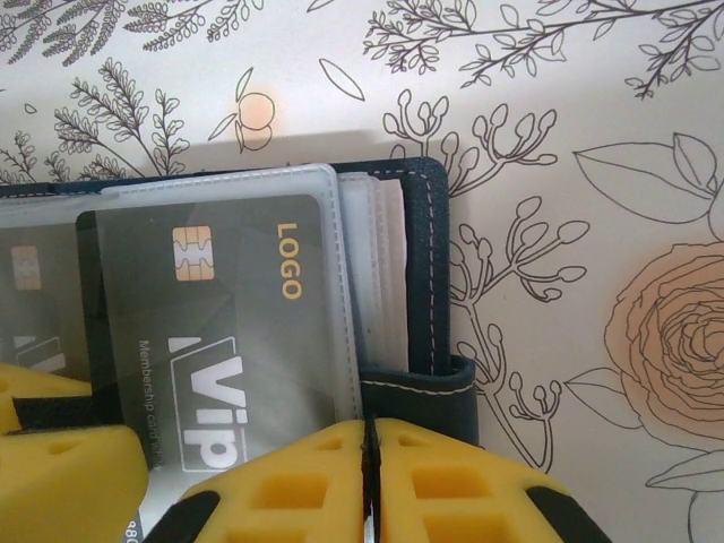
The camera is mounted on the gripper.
Q1. Work out whether the point at x=401, y=513 or the point at x=3, y=356 is the more distant one. Reply in plain English.
A1. Looks like the point at x=3, y=356.

Q2. Give the depth of the point at x=674, y=310 relative to the camera. Reply in plain English.
A2. It's roughly 8.4 centimeters from the lens.

Q3. How far do you reckon the point at x=687, y=52 is from the point at x=401, y=513? Reply in plain English.
A3. About 9.4 centimeters.

Q4. Report the depth value at the point at x=587, y=135. Reply in plain English.
A4. Around 8.6 centimeters.

Q5. How far back from the lens is the point at x=694, y=36? Reply in plain English.
A5. Depth: 8.1 centimeters.

Q6. Find the depth of the point at x=687, y=52. Reply in plain English.
A6. I'd say 8.1 centimeters.

Q7. Estimate how far from the lens the point at x=96, y=376 is. Reply in plain English.
A7. About 9.7 centimeters from the camera.

